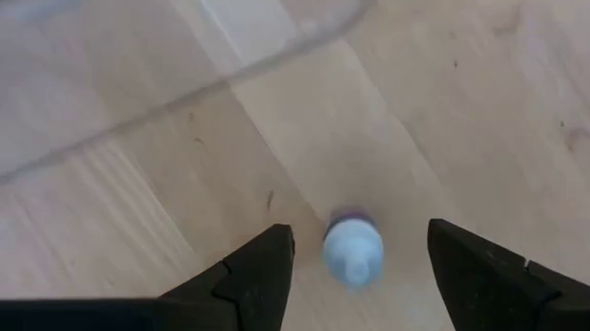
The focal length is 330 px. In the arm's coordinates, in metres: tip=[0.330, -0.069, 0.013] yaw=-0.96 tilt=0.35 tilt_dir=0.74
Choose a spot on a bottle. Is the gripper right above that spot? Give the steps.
Bottle: pixel (352, 241)
Spot straight below the gripper: (360, 229)
Offset right in the image ≈ -0.003 m
Offset up in the image ≈ -0.004 m
Image right, in the arm's axes = (cos(yaw), sin(yaw)) = (cos(-0.96), sin(-0.96)) = (0.574, -0.819)
Image up, in the arm's axes = (-sin(yaw), cos(yaw)) = (0.819, 0.574)
Move = offset right * image right + offset up * image up = -0.003 * (0.574, -0.819) + (-0.004) * (0.819, 0.574) = (-0.005, 0.000) m
Target = tip + move = (0.330, -0.069) + (-0.005, 0.000) = (0.325, -0.069) m
Length of the move = sqrt((-0.005)^2 + 0.000^2) = 0.005 m
Lined up (within 0.02 m)? 0.005 < 0.02, so yes
